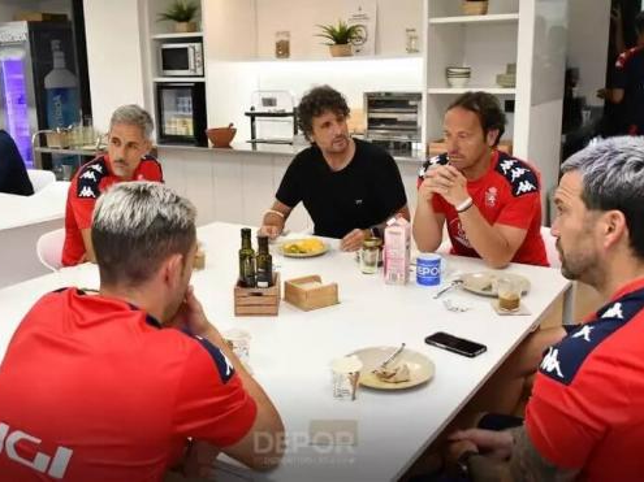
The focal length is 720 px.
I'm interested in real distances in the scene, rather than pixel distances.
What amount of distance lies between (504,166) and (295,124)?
2685 mm

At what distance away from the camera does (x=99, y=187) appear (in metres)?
2.97

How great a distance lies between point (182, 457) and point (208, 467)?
0.06 m

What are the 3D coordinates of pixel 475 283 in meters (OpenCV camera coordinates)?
(0.49, 0.14, 2.32)

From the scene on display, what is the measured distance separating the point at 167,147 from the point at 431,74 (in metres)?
2.15

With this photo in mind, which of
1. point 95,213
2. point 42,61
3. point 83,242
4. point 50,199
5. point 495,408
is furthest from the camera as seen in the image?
point 42,61

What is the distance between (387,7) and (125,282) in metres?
4.08

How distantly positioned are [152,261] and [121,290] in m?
0.08

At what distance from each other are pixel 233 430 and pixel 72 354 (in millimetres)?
319

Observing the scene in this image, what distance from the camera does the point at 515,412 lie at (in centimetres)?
219

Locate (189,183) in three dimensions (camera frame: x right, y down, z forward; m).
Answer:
(-1.02, -0.44, 5.50)

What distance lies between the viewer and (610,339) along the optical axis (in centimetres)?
126

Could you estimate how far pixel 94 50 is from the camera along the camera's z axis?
5664 mm

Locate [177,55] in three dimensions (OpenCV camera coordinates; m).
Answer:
(-1.09, -1.40, 5.35)

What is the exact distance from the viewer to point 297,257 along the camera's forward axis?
2.72m

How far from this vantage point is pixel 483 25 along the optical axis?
15.2 feet

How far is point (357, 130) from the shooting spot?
5062 millimetres

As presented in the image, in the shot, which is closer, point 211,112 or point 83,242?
point 83,242

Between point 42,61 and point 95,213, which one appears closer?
point 95,213

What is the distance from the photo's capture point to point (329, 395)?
5.30ft

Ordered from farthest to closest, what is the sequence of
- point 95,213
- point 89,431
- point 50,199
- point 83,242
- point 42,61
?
point 42,61
point 50,199
point 83,242
point 95,213
point 89,431

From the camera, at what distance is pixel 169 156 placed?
5.56 meters

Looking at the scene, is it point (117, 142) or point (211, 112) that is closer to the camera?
point (117, 142)
